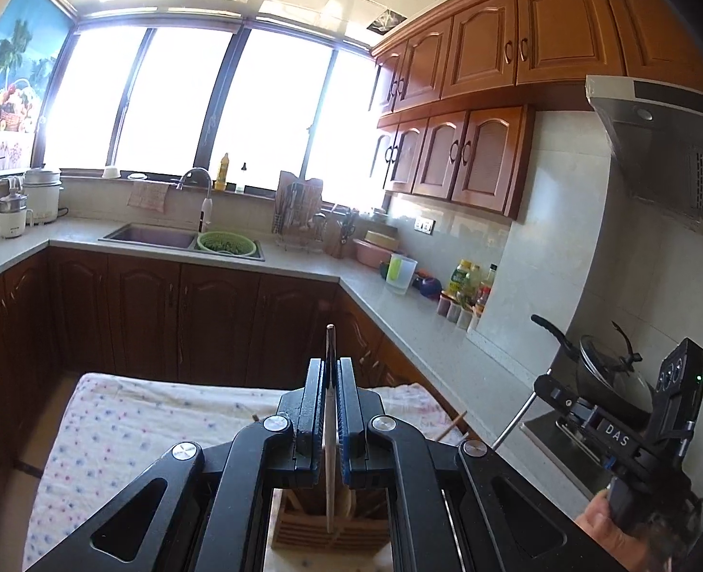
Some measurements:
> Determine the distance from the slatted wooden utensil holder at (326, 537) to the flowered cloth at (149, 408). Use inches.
Approximately 14.6 inches.
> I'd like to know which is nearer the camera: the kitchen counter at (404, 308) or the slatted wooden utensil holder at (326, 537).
The slatted wooden utensil holder, by the look of it.
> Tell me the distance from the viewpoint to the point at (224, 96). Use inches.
Roughly 58.4 inches from the viewpoint.
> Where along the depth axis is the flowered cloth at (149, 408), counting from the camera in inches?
Roughly 15.7 inches.
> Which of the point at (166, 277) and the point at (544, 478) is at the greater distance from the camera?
Farther: the point at (166, 277)
